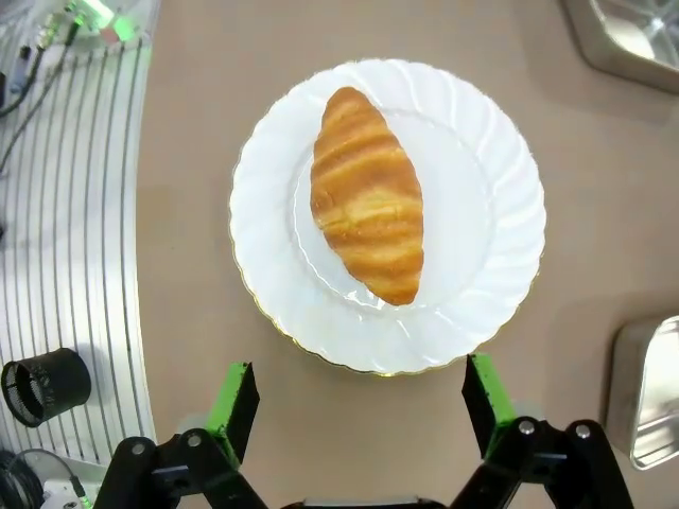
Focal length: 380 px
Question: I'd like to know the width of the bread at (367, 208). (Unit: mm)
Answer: Best guess: 68 millimeters.

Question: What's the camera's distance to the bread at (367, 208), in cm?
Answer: Roughly 22 centimeters.

